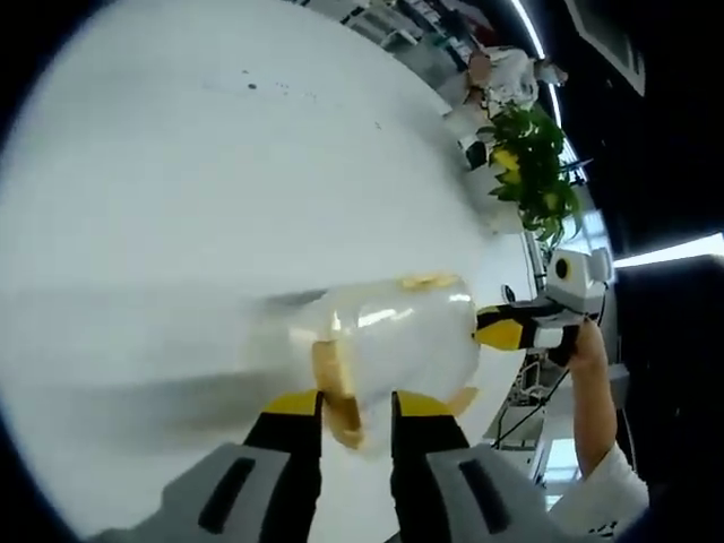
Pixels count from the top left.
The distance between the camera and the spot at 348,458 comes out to 17.2 cm.
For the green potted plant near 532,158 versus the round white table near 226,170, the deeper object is the green potted plant.
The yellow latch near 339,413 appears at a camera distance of 10.7 cm.
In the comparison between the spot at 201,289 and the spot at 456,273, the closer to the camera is the spot at 201,289.
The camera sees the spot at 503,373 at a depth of 51.3 cm.
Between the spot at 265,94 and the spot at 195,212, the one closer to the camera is the spot at 195,212.
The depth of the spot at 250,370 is 14.0 cm.
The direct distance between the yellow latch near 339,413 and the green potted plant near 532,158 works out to 58.0 cm.
